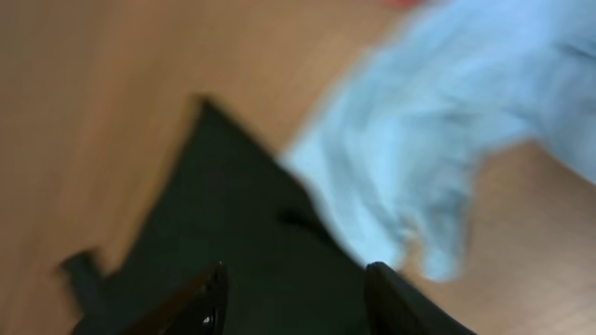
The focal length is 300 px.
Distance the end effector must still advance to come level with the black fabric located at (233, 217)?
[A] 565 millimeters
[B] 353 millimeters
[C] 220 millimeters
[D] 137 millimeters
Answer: C
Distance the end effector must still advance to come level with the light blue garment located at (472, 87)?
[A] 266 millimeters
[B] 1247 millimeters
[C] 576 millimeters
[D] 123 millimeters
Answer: D
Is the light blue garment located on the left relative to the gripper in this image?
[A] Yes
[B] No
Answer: B
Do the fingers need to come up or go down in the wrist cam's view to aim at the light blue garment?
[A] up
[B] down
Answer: A
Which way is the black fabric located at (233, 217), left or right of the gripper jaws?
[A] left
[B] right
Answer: A
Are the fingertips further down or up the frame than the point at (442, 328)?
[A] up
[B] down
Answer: A
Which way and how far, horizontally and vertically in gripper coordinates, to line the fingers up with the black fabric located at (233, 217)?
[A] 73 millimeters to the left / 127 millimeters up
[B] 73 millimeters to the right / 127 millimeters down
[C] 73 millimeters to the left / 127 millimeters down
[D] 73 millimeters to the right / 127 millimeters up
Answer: C
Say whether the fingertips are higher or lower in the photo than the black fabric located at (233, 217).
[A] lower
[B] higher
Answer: A
